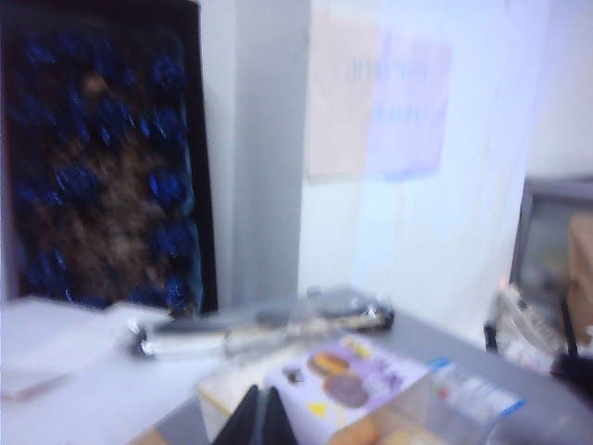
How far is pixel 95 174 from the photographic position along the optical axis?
1.601 feet

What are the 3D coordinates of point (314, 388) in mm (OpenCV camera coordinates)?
(4, 62, 159)

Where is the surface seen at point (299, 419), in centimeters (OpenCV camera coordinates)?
(-0.2, 6.7, 14.5)

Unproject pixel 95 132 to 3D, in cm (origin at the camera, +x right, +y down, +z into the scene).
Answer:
(-24.2, -10.6, 49.2)

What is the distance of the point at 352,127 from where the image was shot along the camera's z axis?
58.1 cm

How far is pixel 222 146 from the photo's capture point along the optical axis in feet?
2.217

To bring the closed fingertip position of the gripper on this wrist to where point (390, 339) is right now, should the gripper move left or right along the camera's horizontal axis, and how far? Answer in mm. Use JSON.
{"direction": "right", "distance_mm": 81}

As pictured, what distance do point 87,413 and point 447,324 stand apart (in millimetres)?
728

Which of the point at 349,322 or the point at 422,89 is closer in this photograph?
the point at 349,322

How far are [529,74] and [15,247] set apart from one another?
2.968 feet

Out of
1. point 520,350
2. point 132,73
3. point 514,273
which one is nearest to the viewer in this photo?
point 132,73

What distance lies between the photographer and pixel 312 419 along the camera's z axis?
0.143m

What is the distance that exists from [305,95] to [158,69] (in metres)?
0.184

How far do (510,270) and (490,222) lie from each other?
0.519 ft

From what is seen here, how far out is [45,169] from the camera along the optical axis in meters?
0.456

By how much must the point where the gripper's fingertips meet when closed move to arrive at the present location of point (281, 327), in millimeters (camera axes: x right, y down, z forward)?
(-9, 46, 245)

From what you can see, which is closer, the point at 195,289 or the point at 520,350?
the point at 195,289

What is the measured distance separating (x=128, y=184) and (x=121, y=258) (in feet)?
0.298

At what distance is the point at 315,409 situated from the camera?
14.7cm

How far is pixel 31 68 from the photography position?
458 millimetres

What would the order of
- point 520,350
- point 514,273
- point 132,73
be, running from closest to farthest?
point 132,73 → point 520,350 → point 514,273

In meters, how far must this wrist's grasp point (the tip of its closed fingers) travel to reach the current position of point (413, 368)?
0.104

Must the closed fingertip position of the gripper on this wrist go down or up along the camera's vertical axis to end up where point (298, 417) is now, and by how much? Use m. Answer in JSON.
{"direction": "down", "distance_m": 0.029}

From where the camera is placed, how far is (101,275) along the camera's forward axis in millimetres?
472

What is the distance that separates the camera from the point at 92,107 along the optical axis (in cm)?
49.3

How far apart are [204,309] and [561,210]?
886 mm
